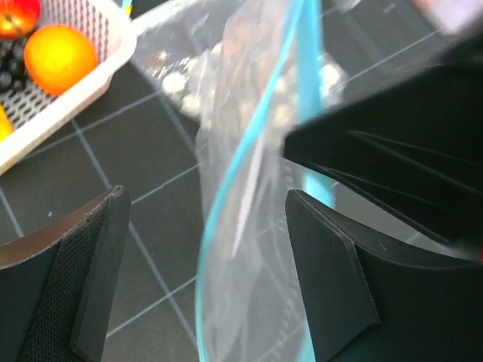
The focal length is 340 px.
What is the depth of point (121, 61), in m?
0.33
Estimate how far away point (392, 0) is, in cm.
53.7
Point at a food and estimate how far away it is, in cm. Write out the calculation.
Position in the image: (59, 59)
Edges: (31, 78), (84, 34)
Apparent size = √((84 − 31)² + (78 − 34)²) = 69 px
Physical size ≈ 7.3 cm
Depth = focal length × physical size ÷ apparent size = 340 × 7.3 ÷ 69 = 36.0 cm
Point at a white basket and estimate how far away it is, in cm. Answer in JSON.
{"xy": [102, 16], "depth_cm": 35.1}
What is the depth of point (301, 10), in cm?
14.0
